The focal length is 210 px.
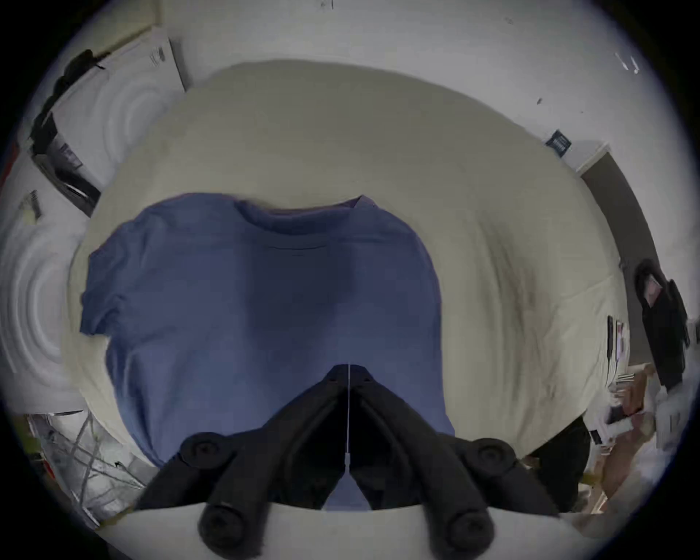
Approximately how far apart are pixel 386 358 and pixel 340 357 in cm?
5.0

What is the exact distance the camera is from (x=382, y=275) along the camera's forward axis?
0.765 feet

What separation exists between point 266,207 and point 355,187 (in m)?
0.12

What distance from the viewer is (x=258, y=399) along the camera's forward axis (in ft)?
0.58

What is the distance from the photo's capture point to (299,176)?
0.846ft

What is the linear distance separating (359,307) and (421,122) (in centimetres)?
42.7

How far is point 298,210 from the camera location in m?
0.24

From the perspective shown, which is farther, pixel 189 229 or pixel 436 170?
pixel 436 170

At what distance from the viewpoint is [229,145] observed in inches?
10.43

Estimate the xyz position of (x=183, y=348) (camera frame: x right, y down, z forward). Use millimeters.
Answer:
(-189, 76, 176)

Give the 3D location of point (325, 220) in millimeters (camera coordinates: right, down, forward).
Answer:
(-29, -71, 236)

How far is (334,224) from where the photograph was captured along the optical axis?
0.24 meters

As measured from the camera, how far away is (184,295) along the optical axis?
18.9cm

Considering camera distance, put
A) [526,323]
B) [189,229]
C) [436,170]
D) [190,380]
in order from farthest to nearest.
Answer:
1. [436,170]
2. [526,323]
3. [189,229]
4. [190,380]

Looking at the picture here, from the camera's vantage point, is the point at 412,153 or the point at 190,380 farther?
the point at 412,153

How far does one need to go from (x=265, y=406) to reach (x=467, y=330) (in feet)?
0.82

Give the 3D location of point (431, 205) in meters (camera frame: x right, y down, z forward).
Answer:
(0.118, -0.110, 0.274)

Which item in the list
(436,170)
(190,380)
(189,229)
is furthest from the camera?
(436,170)

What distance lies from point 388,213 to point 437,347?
0.18 m

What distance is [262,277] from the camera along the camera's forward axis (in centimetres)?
20.9

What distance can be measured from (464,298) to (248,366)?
26.6 cm

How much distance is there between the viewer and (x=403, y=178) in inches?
11.10
